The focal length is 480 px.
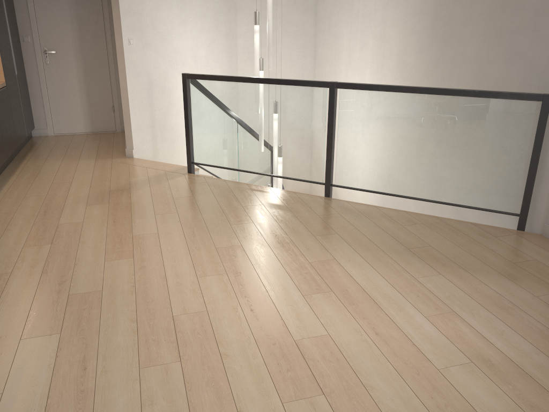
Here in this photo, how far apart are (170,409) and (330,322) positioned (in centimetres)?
92

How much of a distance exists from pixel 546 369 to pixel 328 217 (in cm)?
196

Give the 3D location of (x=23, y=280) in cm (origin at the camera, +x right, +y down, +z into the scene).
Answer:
(-149, 44, 282)

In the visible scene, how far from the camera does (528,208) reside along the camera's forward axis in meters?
3.49

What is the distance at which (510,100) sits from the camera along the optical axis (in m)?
3.35

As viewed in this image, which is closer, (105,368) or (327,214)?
(105,368)

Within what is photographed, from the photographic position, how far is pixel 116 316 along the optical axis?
246cm

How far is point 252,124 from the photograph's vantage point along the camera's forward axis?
442 cm

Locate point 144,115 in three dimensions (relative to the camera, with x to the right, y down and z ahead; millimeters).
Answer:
(-1514, -1058, 5536)

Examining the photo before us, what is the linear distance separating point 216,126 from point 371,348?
2.97 metres

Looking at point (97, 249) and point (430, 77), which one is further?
point (430, 77)

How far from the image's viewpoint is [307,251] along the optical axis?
321cm

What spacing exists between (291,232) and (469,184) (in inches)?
56.2

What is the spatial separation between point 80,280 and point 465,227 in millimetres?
2738

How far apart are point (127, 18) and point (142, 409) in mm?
4376

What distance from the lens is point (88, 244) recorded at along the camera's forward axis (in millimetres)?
3293

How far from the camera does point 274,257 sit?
311 centimetres

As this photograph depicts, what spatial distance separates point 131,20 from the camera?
5.12 metres

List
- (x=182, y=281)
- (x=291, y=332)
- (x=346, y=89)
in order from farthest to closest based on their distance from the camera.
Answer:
(x=346, y=89) > (x=182, y=281) > (x=291, y=332)

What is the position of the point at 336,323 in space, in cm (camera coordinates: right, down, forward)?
(32, 60, 242)

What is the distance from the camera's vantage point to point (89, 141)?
631 centimetres

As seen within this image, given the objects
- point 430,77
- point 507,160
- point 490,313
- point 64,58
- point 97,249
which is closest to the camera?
point 490,313

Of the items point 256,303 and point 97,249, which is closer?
point 256,303
